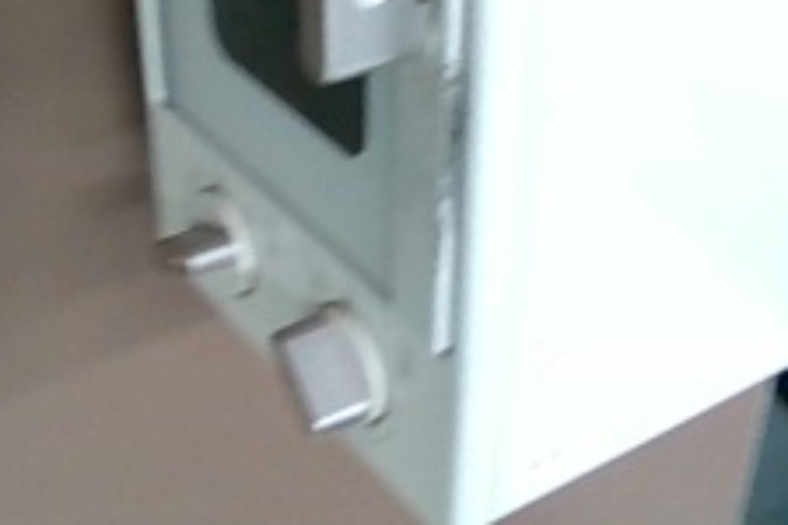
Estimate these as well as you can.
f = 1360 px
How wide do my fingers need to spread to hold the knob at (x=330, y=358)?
roughly 2.6cm

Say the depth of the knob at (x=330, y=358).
Maybe 37.5cm.

